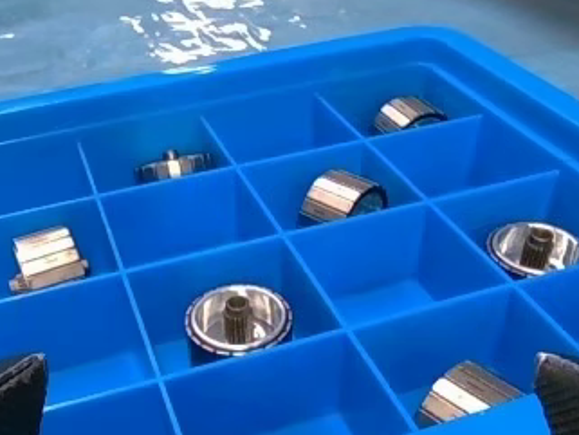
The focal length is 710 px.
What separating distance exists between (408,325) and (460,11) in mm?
392

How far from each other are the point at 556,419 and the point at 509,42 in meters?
0.434

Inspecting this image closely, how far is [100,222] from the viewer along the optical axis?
0.257 metres

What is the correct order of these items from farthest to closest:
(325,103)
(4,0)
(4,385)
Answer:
1. (4,0)
2. (325,103)
3. (4,385)

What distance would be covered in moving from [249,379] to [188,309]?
0.047 m

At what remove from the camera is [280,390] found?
203 millimetres

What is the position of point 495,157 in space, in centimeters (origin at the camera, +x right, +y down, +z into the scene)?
(8.1, -2.3, 30.1)

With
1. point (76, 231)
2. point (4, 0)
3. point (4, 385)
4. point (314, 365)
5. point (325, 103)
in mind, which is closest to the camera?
point (4, 385)

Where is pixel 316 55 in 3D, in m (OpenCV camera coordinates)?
(0.010, -0.069, 0.318)

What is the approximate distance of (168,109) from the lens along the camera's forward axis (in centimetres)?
30.1

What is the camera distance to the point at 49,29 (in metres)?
0.538

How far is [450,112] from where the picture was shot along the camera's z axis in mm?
328

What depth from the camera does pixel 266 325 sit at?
219 mm

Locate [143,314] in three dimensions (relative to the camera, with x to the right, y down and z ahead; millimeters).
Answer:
(-48, 32, 229)

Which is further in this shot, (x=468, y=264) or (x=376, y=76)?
(x=376, y=76)

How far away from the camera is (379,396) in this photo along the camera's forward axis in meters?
0.188

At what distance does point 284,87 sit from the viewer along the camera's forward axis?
0.317 metres

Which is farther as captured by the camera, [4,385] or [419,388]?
[419,388]

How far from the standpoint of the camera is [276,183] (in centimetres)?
27.8

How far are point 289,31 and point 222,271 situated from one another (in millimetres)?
320

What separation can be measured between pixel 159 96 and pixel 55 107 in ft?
0.140

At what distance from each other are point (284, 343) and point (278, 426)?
25mm
